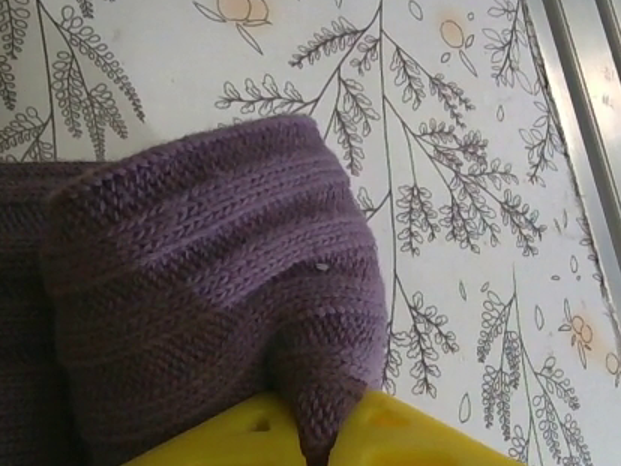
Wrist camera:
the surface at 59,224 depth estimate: 7.7 cm
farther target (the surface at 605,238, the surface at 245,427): The surface at 605,238
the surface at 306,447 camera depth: 7.8 cm
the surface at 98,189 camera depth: 7.5 cm
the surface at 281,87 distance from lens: 14.2 cm
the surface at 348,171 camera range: 14.5 cm
